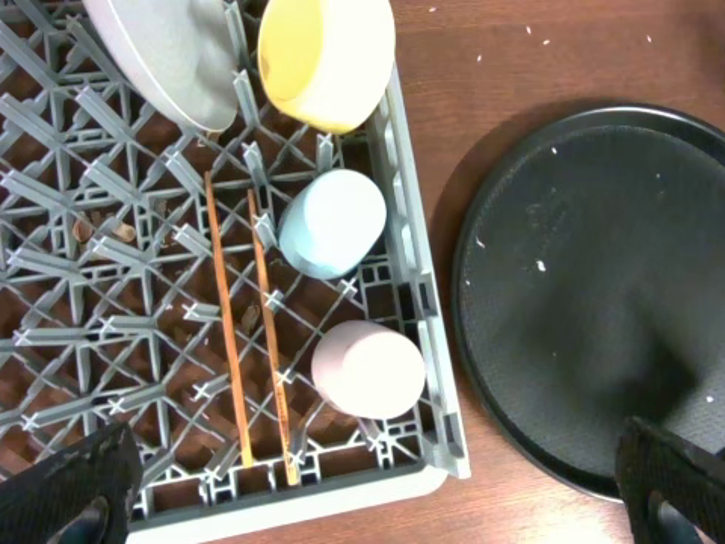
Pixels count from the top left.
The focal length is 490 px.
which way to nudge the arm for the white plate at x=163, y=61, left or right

left

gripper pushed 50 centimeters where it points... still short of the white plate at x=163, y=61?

no

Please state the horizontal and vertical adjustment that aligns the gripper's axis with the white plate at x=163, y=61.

14.2 centimeters left and 5.6 centimeters up

